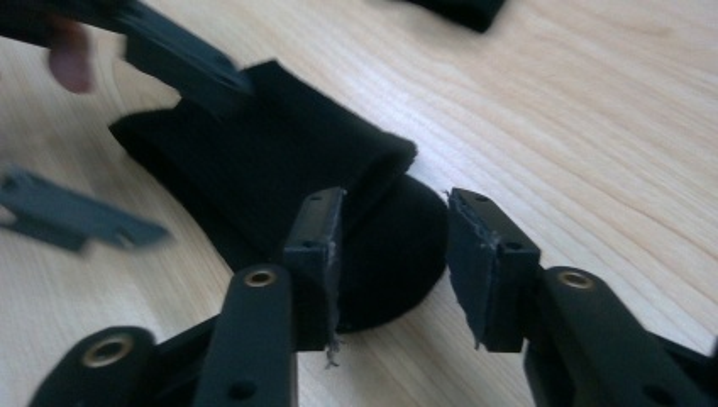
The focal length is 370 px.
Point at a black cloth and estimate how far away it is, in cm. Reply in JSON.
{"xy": [241, 165], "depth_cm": 16.6}
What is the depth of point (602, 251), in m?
0.141
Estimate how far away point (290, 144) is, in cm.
16.4
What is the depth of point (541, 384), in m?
0.064
